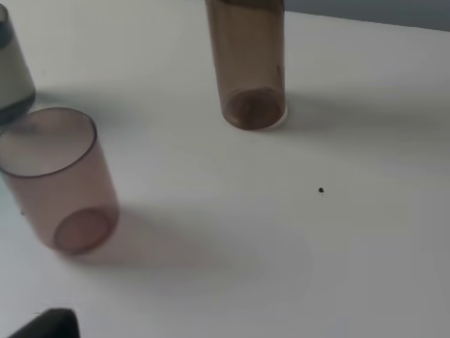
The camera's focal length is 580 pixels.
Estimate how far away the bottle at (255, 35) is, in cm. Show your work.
Actual size: about 6.2 cm
Endpoints: (210, 37), (283, 35)
Apparent size = sqrt((283 - 210)^2 + (37 - 35)^2) = 73 px
Depth = focal length * actual size / apparent size = 580 * 6.2 / 73 = 49.3 cm
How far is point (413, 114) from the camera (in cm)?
55.3
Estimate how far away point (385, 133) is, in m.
0.533
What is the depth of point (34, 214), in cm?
41.6
